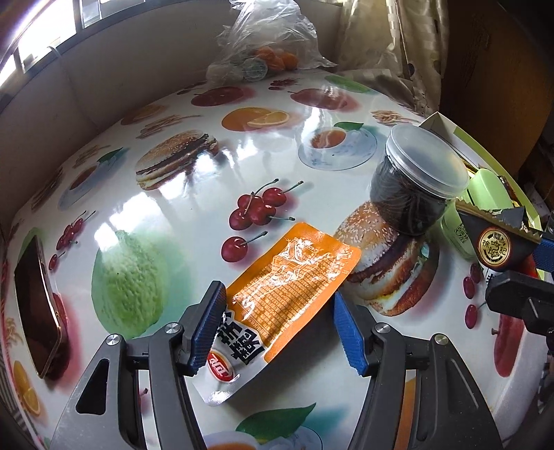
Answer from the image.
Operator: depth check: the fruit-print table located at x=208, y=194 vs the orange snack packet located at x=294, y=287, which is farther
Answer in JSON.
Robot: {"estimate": "fruit-print table"}
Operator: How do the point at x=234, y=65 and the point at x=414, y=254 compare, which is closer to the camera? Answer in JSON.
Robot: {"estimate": "point at x=414, y=254"}
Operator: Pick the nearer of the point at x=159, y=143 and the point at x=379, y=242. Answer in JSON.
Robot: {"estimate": "point at x=379, y=242"}
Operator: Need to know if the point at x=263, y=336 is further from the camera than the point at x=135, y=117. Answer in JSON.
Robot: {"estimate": false}
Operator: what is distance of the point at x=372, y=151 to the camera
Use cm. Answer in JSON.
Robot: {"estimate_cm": 19.9}
